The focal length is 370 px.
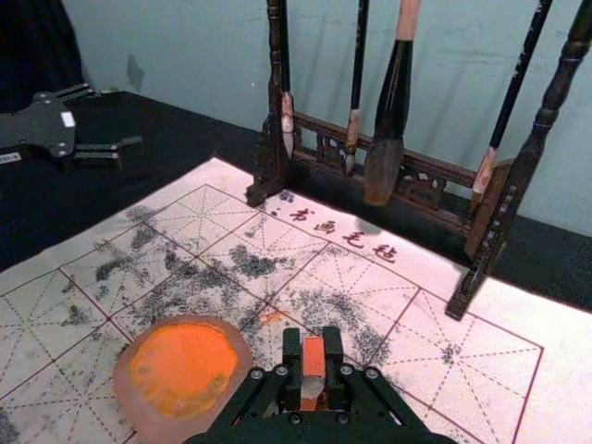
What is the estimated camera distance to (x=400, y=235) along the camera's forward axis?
38.5 centimetres

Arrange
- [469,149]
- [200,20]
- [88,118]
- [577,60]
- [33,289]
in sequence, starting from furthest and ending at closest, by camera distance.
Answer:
[88,118]
[200,20]
[469,149]
[33,289]
[577,60]

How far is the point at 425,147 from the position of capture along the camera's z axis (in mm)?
439

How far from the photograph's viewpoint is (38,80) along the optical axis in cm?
81.9

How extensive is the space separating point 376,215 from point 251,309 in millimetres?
181

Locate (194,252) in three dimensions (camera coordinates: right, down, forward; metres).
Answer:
(-0.104, 0.032, 0.381)

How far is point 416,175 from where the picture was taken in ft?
1.059

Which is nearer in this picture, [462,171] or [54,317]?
[462,171]

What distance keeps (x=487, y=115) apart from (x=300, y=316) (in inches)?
11.22

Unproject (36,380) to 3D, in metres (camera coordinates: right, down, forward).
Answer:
(-0.198, 0.122, 0.278)

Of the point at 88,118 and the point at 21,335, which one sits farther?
the point at 88,118

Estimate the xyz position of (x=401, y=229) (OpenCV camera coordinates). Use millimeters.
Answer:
(116, 8, 392)

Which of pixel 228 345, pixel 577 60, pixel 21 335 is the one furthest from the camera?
pixel 21 335

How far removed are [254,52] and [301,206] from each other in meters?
0.256

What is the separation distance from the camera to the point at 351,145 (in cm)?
34.1

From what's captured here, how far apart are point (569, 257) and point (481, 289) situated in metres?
0.106

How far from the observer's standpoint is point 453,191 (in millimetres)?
438

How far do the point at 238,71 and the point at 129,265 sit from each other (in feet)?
1.153

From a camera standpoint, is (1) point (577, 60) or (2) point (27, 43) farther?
(2) point (27, 43)

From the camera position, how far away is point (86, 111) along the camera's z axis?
2.306 feet

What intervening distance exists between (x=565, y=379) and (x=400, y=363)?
0.380ft

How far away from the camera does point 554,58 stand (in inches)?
12.63

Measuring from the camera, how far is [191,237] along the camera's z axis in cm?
40.0
